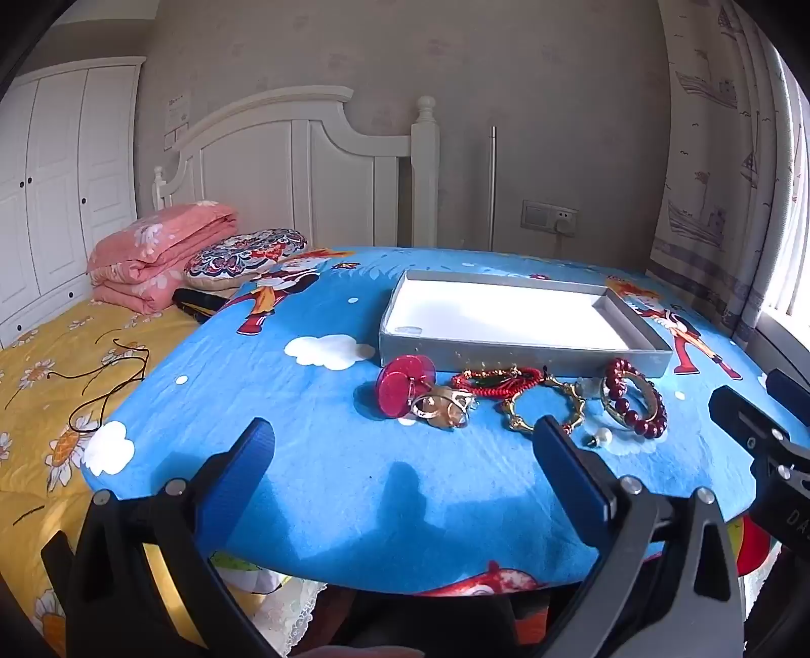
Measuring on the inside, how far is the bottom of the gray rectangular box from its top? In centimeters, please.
3.0 centimeters

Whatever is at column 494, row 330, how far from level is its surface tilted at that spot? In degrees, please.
1 deg

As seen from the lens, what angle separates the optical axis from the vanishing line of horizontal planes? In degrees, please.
29 deg

